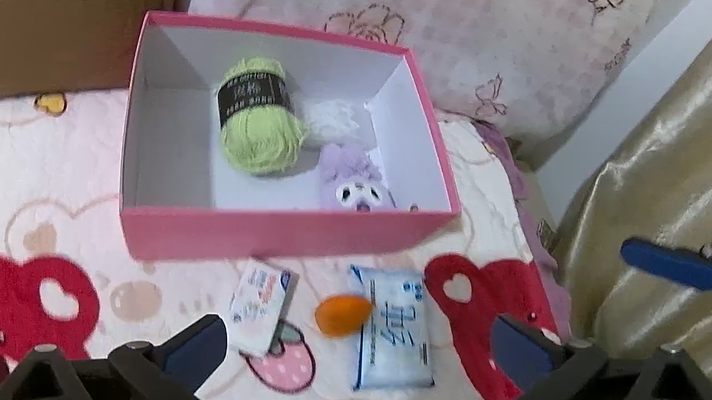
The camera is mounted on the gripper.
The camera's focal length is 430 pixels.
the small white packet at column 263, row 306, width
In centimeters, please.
4.5 cm
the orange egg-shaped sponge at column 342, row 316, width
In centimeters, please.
5.1 cm
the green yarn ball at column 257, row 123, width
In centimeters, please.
7.3 cm
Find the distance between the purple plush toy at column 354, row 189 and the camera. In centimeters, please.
42.9 cm
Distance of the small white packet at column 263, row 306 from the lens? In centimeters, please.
36.7 cm
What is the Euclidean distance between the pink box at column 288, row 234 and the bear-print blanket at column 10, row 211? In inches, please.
11.0 in
